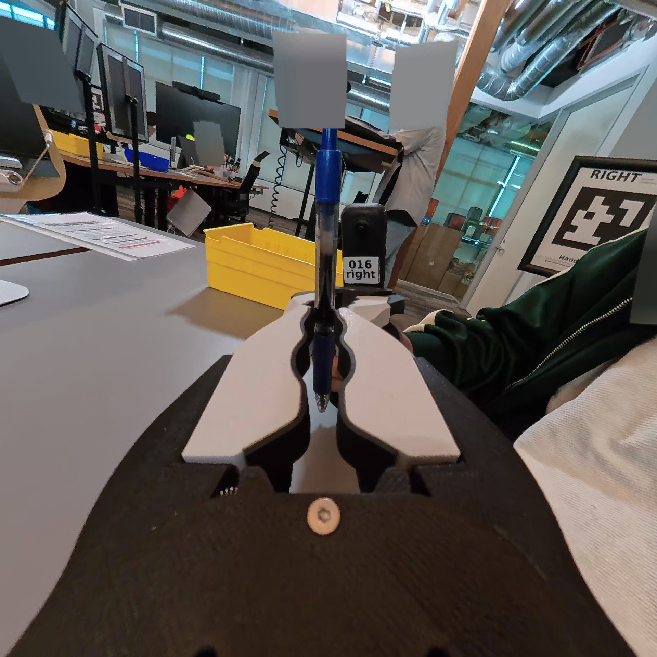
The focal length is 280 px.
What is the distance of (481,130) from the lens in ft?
15.30

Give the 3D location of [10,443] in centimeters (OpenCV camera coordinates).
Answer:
(-22.2, 8.1, 19.3)

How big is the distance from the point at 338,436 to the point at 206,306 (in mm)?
423

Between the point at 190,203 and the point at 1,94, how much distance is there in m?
3.23

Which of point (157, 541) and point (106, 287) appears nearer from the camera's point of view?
point (157, 541)

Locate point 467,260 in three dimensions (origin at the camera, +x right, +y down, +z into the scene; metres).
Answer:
(2.318, -1.129, 4.582)

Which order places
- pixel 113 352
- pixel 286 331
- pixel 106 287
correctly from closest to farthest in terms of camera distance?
pixel 286 331, pixel 113 352, pixel 106 287

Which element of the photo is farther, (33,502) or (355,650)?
(33,502)

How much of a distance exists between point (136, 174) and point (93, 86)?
1.491 feet

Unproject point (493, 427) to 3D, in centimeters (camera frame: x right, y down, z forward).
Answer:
(4.2, 2.5, 7.0)

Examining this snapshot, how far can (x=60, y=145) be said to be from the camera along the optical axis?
72.45 inches

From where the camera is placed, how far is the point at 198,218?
3.07 metres

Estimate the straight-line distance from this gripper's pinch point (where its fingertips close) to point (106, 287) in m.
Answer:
0.43

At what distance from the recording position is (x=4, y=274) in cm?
37.2

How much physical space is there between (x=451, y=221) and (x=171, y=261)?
537.0 cm

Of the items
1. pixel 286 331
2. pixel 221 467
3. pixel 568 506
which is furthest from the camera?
pixel 568 506

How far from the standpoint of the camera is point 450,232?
4202mm

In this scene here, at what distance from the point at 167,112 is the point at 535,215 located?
6.15 m

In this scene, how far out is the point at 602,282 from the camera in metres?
0.31

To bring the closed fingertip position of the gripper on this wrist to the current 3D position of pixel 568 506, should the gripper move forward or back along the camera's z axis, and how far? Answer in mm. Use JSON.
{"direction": "forward", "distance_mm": 81}

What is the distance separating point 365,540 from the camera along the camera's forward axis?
4.7 centimetres

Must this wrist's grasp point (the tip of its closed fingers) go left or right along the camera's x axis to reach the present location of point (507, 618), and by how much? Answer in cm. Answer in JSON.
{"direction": "right", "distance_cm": 2.7}

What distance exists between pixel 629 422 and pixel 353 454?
284mm

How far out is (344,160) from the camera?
6.816ft

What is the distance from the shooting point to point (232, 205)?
3.65 metres

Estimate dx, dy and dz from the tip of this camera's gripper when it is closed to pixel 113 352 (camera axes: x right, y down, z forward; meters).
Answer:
(-0.232, 0.035, 0.154)

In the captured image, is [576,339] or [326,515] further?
[576,339]
